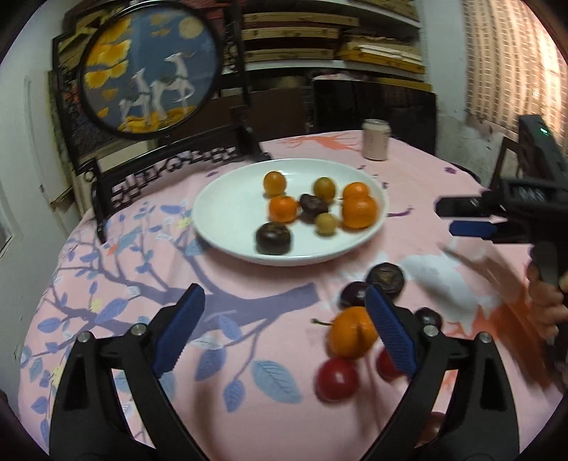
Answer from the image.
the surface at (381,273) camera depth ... 18cm
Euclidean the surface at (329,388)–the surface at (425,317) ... 9cm
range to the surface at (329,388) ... 11cm
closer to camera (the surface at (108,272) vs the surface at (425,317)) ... The surface at (425,317)
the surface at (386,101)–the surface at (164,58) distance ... 124cm
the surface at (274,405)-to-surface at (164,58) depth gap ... 16cm
